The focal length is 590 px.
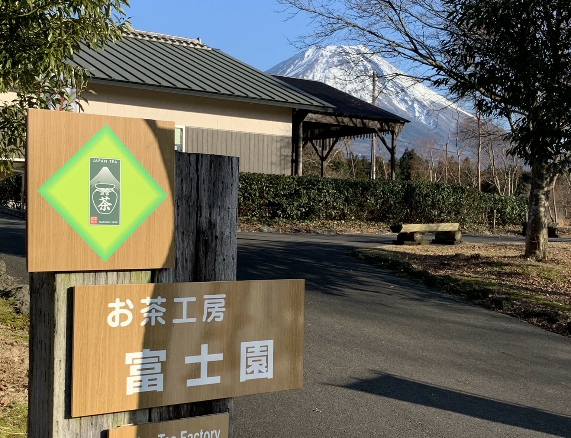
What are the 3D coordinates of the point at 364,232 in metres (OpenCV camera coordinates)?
(3.01, 0.51, 22.48)

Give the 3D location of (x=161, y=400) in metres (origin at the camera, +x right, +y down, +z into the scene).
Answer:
(-0.48, 0.70, 2.30)

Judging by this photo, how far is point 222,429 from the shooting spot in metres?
2.45

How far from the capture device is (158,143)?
231 centimetres

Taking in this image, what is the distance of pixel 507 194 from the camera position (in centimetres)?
5031

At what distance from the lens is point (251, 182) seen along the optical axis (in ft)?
68.4

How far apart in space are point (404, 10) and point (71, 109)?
9469 millimetres

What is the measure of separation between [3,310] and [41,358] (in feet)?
17.1

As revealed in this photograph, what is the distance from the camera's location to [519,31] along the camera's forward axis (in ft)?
34.0

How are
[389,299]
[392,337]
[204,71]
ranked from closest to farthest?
[392,337], [389,299], [204,71]

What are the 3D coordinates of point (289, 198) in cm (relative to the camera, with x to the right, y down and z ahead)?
(14, -76, 2158)

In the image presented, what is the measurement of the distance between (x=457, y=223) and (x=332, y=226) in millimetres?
5386

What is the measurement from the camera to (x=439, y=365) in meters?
6.62

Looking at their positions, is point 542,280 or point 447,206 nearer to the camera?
point 542,280

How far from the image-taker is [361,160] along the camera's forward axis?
60.8 metres

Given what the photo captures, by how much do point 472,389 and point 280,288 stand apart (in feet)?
13.6

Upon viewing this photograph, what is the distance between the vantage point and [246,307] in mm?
2443

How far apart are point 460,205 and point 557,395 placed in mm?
21446

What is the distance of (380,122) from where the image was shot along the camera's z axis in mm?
25219

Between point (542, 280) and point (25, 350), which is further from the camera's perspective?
point (542, 280)

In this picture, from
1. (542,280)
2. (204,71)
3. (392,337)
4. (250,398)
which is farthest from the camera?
(204,71)

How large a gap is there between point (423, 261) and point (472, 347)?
6445mm

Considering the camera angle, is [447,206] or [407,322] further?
[447,206]
